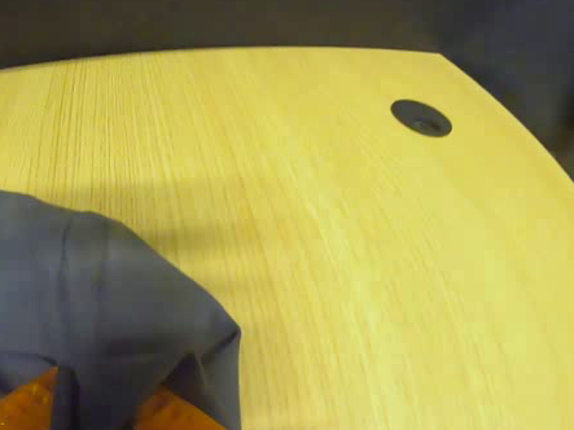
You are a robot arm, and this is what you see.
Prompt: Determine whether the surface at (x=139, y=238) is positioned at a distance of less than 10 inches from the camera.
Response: yes

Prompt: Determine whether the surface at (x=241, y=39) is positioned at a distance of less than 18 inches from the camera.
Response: yes

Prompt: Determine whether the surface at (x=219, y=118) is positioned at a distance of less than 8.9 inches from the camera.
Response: no

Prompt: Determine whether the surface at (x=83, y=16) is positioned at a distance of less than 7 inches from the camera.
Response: no

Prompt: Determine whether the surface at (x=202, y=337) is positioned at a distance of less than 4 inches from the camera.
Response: no

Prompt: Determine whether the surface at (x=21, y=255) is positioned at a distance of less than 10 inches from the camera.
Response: yes

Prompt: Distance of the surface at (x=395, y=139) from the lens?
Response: Relative to the camera, the surface at (x=395, y=139) sits at a depth of 12.6 inches.

